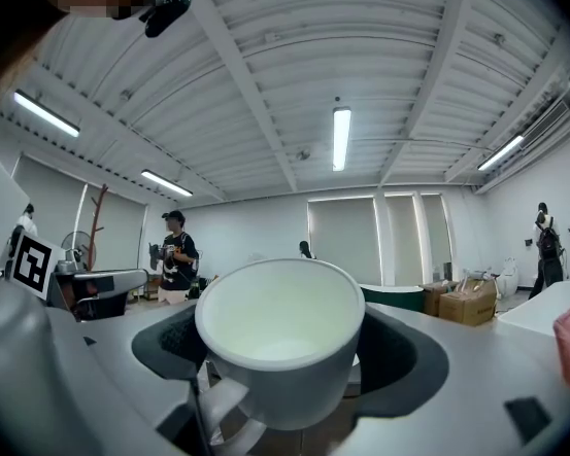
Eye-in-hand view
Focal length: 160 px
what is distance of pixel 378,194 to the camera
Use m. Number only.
3.60
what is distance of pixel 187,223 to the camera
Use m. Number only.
4.70
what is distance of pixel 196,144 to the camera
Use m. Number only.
2.31
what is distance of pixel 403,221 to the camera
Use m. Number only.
3.38
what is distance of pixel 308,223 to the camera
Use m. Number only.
3.90
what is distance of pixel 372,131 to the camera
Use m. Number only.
2.07
